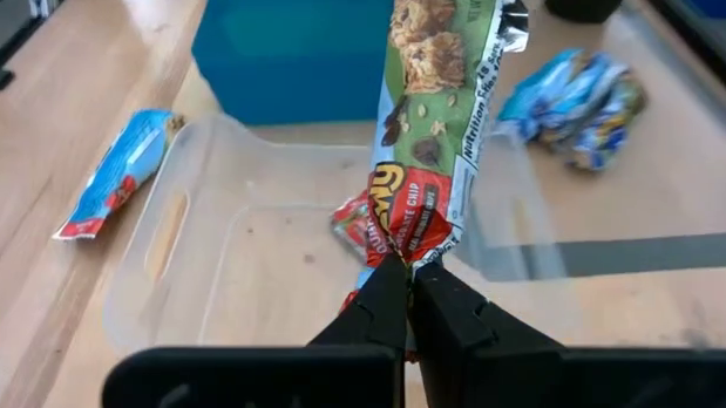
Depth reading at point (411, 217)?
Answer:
10.3 centimetres
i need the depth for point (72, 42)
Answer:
39.2 centimetres
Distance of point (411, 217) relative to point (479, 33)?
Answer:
5.6 centimetres
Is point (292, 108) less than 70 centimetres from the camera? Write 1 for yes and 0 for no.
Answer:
1
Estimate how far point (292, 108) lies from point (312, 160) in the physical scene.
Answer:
4.8 centimetres
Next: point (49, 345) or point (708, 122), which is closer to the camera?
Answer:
point (49, 345)
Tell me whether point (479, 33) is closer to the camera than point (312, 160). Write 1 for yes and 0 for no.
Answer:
1
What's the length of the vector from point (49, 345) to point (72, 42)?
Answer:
32.4 centimetres
